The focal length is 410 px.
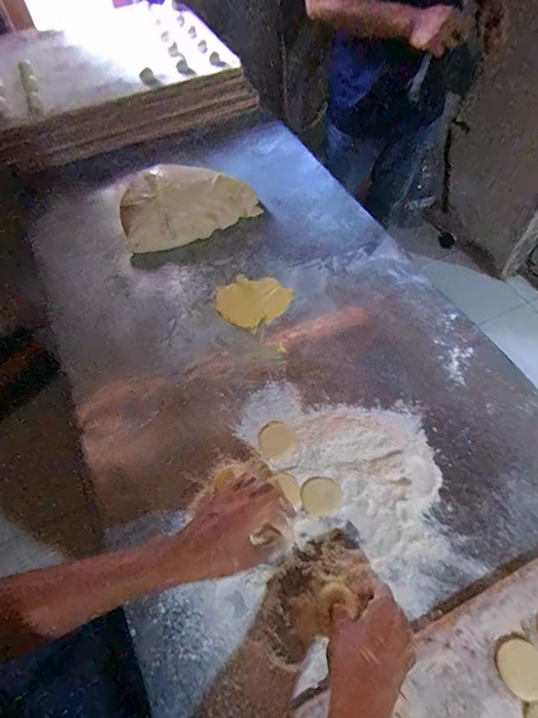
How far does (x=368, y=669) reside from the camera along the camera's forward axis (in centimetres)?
35.8

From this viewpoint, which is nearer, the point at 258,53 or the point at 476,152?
the point at 258,53

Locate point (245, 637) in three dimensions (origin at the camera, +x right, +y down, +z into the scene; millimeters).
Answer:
(-26, 313, 456)

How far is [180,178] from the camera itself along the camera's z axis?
2.528 feet

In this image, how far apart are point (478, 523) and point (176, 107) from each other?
1086 mm

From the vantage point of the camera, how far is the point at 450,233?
177.2cm

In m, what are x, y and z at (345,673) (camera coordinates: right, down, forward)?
(0.068, 0.279, 0.361)

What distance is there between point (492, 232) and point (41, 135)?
5.538ft

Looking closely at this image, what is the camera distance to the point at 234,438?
57.7 centimetres

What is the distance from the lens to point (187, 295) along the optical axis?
0.714 metres

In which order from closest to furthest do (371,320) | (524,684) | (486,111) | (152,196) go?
1. (524,684)
2. (371,320)
3. (152,196)
4. (486,111)

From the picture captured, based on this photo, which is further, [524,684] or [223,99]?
[223,99]

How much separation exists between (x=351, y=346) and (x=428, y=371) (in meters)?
0.124

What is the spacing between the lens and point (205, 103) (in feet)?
3.438

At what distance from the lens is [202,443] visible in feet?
1.898

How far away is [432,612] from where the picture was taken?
0.461m

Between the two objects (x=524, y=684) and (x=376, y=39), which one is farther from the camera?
(x=376, y=39)

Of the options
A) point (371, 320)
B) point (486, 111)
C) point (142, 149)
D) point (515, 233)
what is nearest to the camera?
point (371, 320)

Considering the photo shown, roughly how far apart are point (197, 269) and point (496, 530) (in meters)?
0.616

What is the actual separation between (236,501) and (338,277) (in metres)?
0.448

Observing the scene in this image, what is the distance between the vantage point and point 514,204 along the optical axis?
165.9 centimetres

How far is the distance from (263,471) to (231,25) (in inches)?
50.24

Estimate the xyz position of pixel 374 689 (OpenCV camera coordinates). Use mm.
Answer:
(91, 283, 349)
